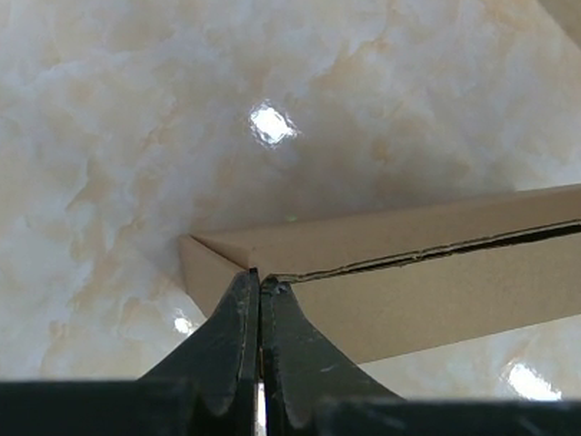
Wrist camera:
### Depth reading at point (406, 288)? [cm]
16.1 centimetres.

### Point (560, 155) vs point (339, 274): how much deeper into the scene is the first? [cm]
20.2 centimetres.

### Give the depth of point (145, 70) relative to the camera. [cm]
27.9 centimetres.

